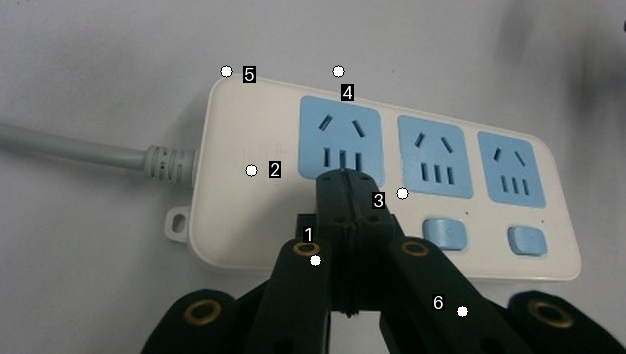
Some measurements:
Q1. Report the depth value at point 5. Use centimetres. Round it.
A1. roughly 15 cm

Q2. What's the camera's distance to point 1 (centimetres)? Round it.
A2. roughly 7 cm

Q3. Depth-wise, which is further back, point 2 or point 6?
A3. point 2

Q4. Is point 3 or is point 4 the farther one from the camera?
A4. point 4

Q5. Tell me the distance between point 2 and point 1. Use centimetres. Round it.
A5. roughly 5 cm

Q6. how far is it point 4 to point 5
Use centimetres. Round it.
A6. roughly 6 cm

